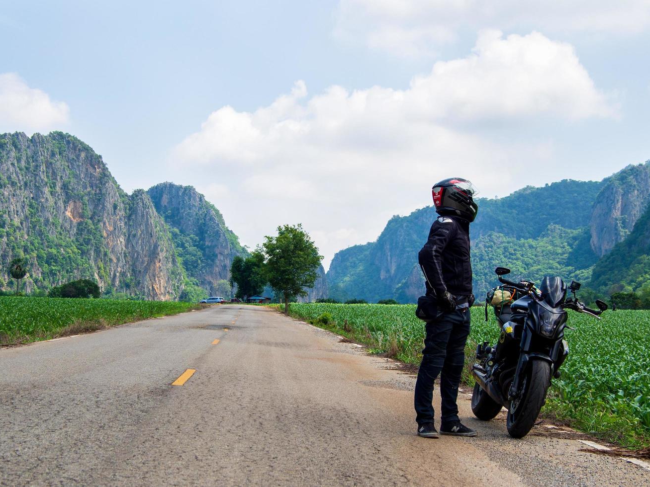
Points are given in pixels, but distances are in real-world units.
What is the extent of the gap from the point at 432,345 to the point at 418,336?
9.02 meters

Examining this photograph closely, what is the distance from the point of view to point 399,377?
28.5 ft

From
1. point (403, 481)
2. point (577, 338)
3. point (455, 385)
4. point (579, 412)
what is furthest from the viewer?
point (577, 338)

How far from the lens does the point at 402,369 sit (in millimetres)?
9988

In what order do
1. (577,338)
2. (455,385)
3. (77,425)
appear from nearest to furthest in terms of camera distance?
(77,425) < (455,385) < (577,338)

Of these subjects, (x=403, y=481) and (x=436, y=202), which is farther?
(x=436, y=202)

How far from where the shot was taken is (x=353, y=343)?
16.8 metres

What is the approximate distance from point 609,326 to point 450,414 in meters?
21.5

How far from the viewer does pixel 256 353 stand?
1099 cm

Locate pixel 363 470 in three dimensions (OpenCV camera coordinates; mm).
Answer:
(250, 1476, 3436)

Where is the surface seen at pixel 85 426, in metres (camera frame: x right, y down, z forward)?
(-1.88, 1.43, 4.18)

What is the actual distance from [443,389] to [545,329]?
1.17 metres

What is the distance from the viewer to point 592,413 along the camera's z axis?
18.7ft

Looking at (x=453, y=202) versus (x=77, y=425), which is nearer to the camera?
(x=77, y=425)

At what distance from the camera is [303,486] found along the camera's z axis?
3.06 meters

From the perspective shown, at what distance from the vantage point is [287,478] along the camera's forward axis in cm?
318

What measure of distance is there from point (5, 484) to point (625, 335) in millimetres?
18589

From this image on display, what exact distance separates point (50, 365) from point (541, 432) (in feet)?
21.6

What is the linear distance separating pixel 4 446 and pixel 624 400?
5.93m

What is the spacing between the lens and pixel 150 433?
4069mm

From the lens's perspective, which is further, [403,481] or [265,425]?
[265,425]

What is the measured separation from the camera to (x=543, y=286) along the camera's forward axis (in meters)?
4.69

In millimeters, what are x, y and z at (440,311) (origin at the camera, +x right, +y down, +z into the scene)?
(1041, 615, 4736)
